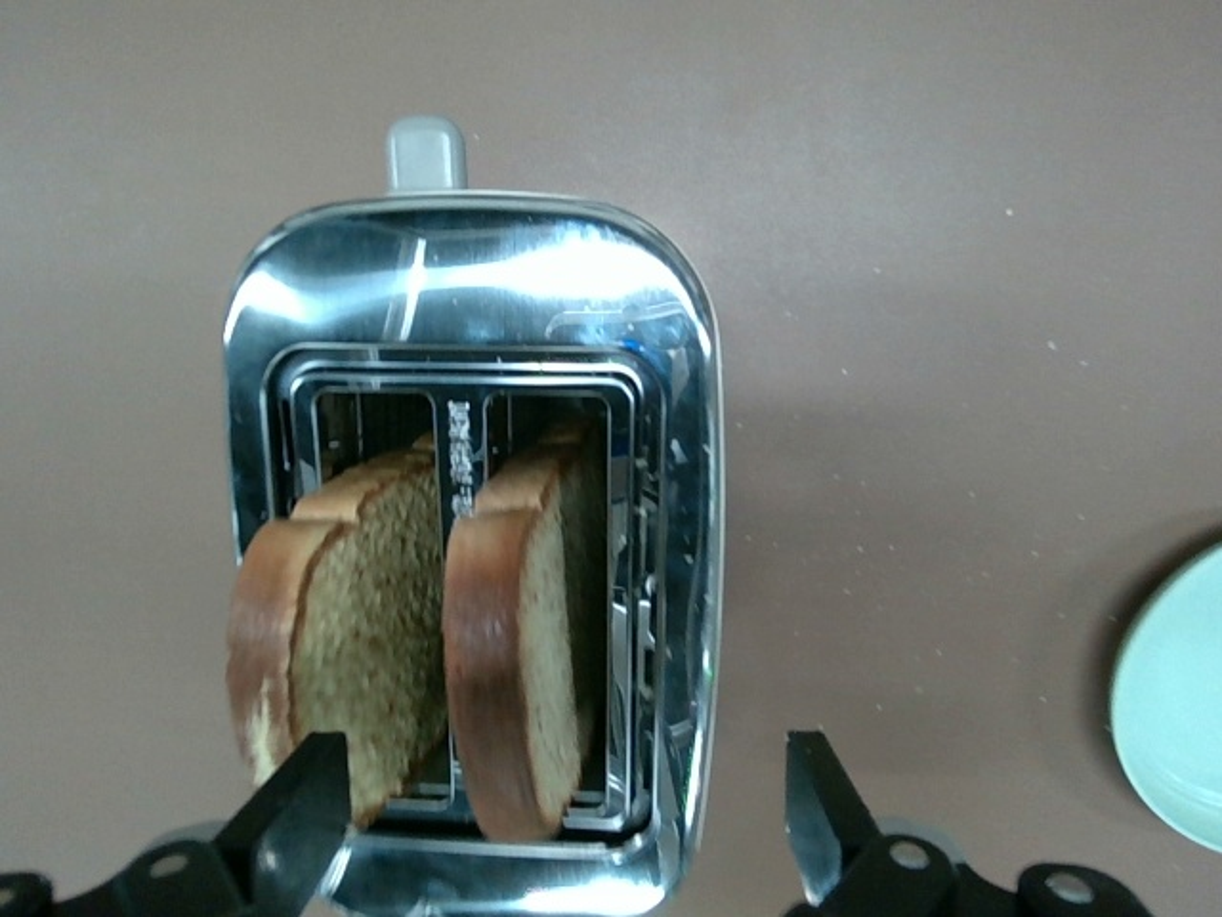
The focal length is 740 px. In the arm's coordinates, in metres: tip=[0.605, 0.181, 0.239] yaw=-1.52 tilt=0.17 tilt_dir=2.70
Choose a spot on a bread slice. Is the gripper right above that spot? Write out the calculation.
Bread slice: pixel (524, 606)
Spot straight below the gripper: (601, 616)
Offset right in the image ≈ -0.015 m
Offset up in the image ≈ 0.020 m
Image right, in the arm's axes = (cos(yaw), sin(yaw)) = (cos(-1.52), sin(-1.52)) = (0.051, -0.999)
Image up, in the arm's axes = (-sin(yaw), cos(yaw)) = (0.999, 0.051)
Move = offset right × image right + offset up × image up = -0.015 × (0.051, -0.999) + 0.020 × (0.999, 0.051) = (0.019, 0.016) m
Target = tip + move = (0.605, 0.181) + (0.019, 0.016) = (0.624, 0.197) m
Length of the move = √(0.019² + 0.016²) = 0.025 m
Lined up (within 0.02 m)? 0.025 ≥ 0.02, so no
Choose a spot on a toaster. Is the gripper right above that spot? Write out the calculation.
Toaster: pixel (464, 316)
Spot straight below the gripper: (601, 616)
Offset right in the image ≈ -0.036 m
Offset up in the image ≈ 0.092 m
Image right, in the arm's axes = (cos(yaw), sin(yaw)) = (cos(-1.52), sin(-1.52)) = (0.051, -0.999)
Image up, in the arm's axes = (-sin(yaw), cos(yaw)) = (0.999, 0.051)
Move = offset right × image right + offset up × image up = -0.036 × (0.051, -0.999) + 0.092 × (0.999, 0.051) = (0.090, 0.041) m
Target = tip + move = (0.605, 0.181) + (0.090, 0.041) = (0.695, 0.222) m
Length of the move = √(0.090² + 0.041²) = 0.099 m
Lined up (within 0.02 m)? 0.099 ≥ 0.02, so no
